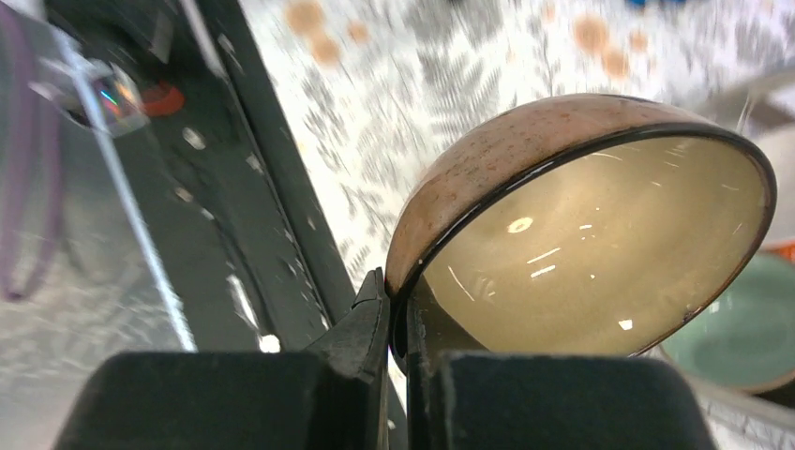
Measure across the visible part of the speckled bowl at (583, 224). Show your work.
True size ~ 12.2 cm
Opposite edges: (397, 228), (769, 222)
Apparent size = sqrt((769 - 397)**2 + (228 - 222)**2) = 372 px
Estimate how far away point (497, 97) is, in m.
0.419
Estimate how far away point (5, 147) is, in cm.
37.0
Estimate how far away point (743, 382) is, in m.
0.298
